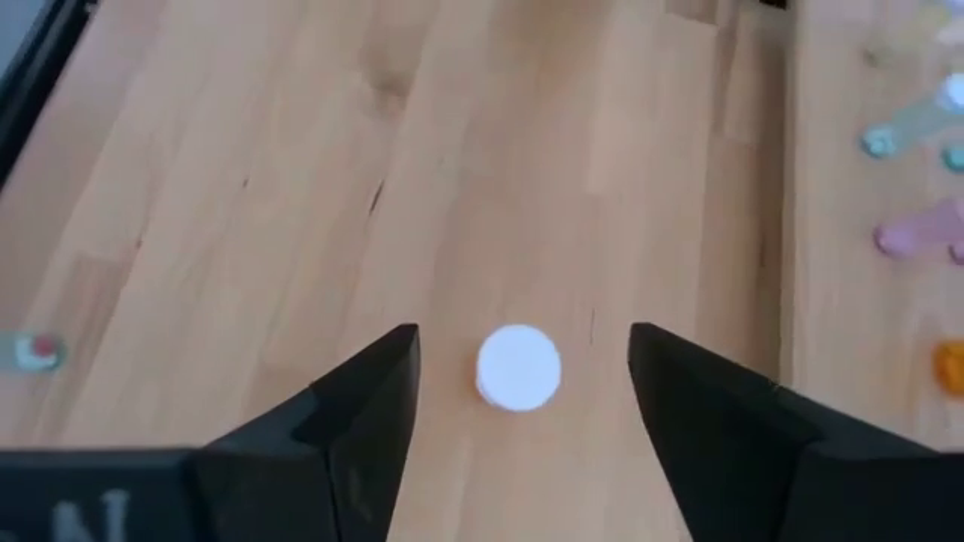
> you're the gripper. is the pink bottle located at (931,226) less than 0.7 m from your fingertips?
yes
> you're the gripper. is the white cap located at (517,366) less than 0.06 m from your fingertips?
no
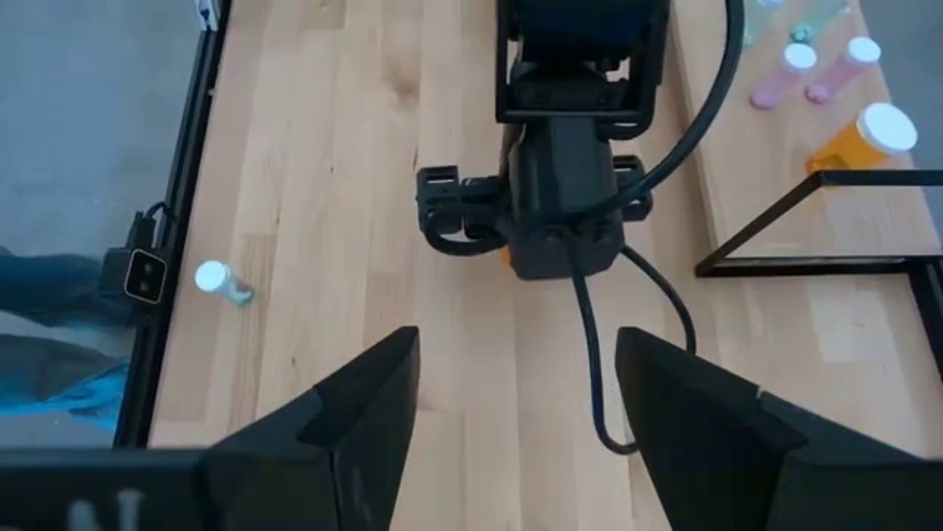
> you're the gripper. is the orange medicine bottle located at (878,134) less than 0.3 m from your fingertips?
no
